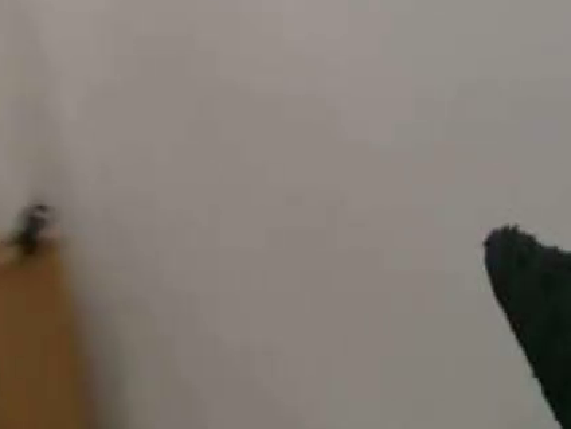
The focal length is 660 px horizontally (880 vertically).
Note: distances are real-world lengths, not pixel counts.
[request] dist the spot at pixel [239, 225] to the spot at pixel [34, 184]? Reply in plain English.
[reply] Just about 33.2 centimetres.
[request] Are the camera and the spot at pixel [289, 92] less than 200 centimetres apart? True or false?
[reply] True.
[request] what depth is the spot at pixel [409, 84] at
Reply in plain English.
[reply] Looks like 66.7 centimetres.
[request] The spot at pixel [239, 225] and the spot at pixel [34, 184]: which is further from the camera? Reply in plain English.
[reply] I'd go with the spot at pixel [34, 184].
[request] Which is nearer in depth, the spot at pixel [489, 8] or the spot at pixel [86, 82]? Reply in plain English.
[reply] I'd say the spot at pixel [489, 8].
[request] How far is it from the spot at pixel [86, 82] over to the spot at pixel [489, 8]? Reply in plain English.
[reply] Just about 47.9 centimetres.
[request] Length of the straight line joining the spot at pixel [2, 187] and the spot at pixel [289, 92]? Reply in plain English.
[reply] About 47.5 centimetres, straight-line.
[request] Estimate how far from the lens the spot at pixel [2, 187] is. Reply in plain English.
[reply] I'd estimate 92.1 centimetres.
